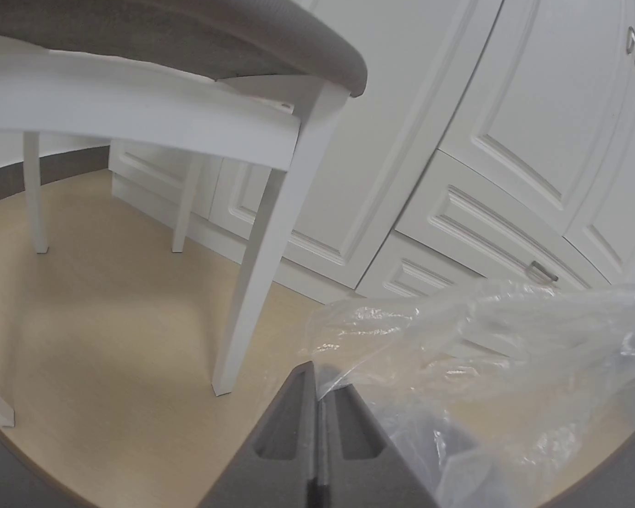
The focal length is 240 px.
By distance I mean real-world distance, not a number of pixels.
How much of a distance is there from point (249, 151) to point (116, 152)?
28.21 inches

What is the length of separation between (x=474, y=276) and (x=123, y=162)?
0.984 meters

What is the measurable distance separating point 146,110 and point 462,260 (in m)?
0.571

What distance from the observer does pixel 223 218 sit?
1.807 ft

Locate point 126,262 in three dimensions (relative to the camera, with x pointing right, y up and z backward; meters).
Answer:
(-0.427, -0.023, -0.442)

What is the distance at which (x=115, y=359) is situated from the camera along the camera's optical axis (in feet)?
0.924

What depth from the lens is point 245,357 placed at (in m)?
0.402

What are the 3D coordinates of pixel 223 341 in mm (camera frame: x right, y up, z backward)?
(-113, -107, -268)

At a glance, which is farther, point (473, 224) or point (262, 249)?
point (473, 224)

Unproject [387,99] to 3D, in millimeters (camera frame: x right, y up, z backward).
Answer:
(130, 285, -380)

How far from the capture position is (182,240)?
1.763 ft

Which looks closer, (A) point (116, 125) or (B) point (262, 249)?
(A) point (116, 125)

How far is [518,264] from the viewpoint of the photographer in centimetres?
45.6

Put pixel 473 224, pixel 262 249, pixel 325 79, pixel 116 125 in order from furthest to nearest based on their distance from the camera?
1. pixel 473 224
2. pixel 262 249
3. pixel 325 79
4. pixel 116 125

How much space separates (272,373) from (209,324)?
151 millimetres

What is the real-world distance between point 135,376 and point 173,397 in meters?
0.068

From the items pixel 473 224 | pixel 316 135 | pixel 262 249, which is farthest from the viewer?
pixel 473 224

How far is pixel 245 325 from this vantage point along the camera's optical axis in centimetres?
24.4

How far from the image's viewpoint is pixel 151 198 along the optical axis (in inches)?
22.75

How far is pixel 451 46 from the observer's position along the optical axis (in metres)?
0.308

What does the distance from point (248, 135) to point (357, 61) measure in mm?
81

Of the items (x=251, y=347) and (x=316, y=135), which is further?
(x=251, y=347)

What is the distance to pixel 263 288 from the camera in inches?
8.83
